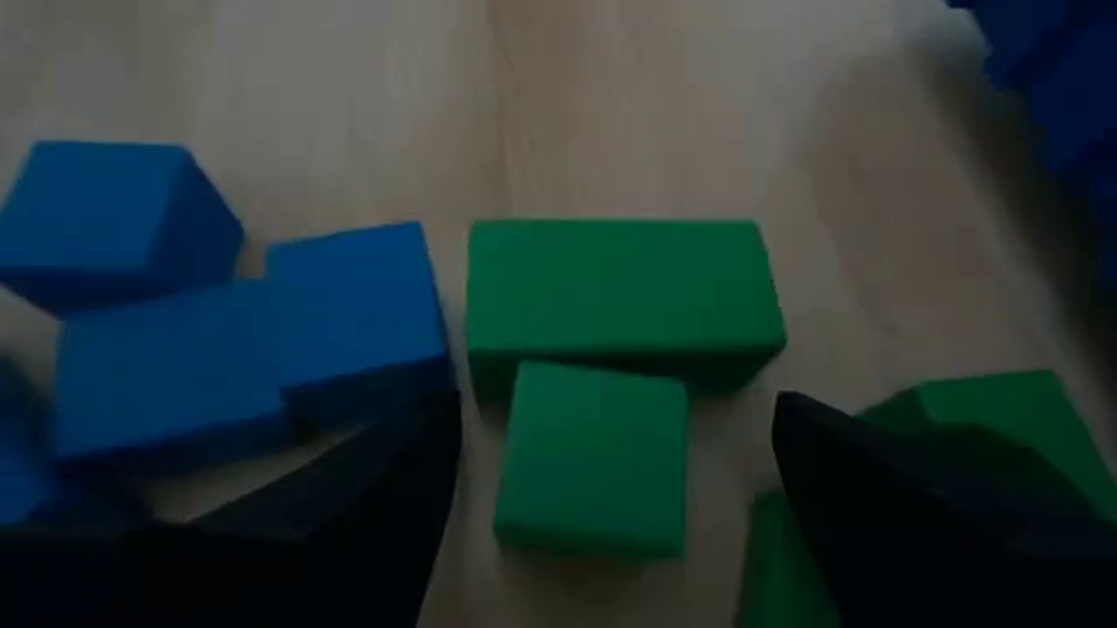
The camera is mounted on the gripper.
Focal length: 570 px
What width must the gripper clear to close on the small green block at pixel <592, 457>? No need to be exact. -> About 3 cm across.
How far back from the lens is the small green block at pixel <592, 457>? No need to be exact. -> The camera is 9 cm from the small green block at pixel <592, 457>.
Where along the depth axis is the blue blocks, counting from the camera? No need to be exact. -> The depth is 10 cm.
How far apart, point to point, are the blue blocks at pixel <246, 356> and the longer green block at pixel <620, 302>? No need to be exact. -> That's roughly 7 cm.
